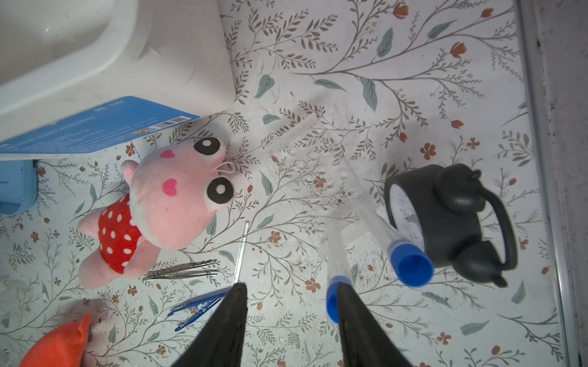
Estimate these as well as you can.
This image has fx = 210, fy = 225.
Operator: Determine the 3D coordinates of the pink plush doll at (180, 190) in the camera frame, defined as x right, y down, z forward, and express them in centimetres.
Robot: (-11.1, 1.1, 20.5)
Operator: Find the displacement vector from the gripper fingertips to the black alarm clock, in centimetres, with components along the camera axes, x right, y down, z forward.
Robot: (11.5, -3.6, 6.9)
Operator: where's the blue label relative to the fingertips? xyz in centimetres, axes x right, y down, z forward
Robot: (-18.3, -10.2, 11.5)
